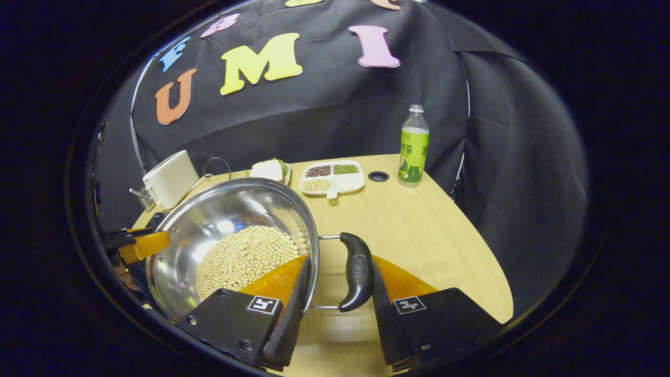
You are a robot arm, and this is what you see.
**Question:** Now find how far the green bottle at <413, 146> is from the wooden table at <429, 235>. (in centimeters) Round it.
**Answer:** 20

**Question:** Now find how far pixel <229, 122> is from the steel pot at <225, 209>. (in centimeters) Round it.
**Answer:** 54

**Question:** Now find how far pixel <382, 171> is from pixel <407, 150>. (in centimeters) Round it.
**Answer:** 13

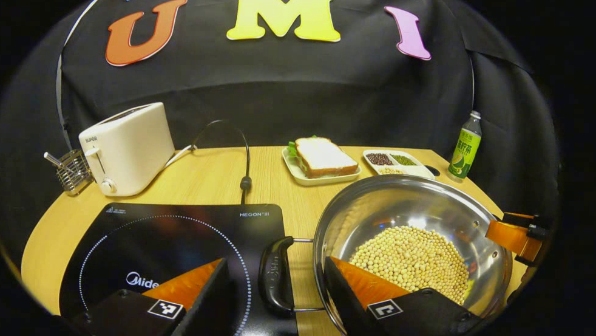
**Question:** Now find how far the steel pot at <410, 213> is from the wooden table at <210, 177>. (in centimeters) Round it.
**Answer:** 35

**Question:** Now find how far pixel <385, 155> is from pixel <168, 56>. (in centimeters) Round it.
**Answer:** 67

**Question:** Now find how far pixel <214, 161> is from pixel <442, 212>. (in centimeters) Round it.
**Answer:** 45

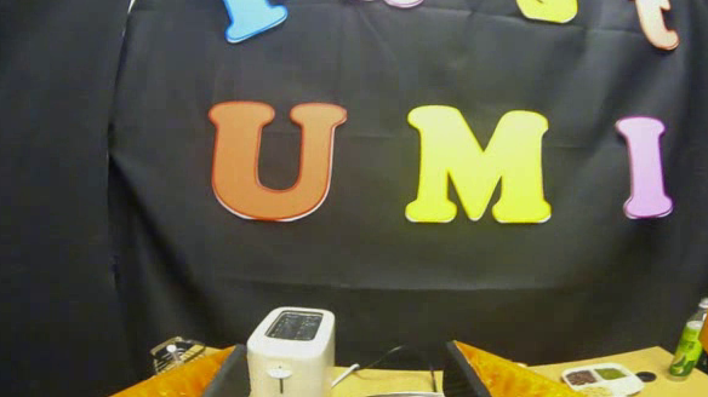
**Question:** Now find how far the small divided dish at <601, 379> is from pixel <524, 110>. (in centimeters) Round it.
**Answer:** 69

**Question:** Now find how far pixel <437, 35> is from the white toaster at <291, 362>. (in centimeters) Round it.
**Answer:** 83

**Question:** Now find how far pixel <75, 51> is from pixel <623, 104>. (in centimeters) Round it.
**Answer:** 132

